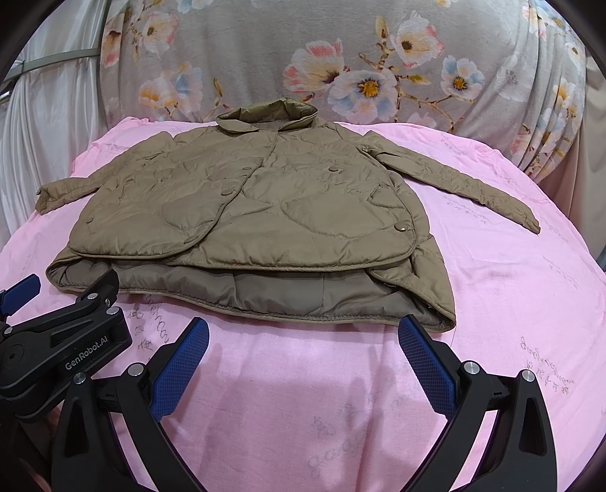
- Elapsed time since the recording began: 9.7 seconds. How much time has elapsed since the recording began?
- The elapsed time is 9.7 seconds.
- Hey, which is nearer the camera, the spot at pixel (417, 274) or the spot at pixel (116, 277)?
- The spot at pixel (116, 277).
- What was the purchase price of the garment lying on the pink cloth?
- The photo cannot show its price.
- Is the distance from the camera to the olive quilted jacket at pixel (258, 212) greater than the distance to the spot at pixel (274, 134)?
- Nope.
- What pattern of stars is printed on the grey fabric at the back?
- It has flowers, not stars.
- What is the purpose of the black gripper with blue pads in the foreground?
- It is normally used to grasp and move objects.
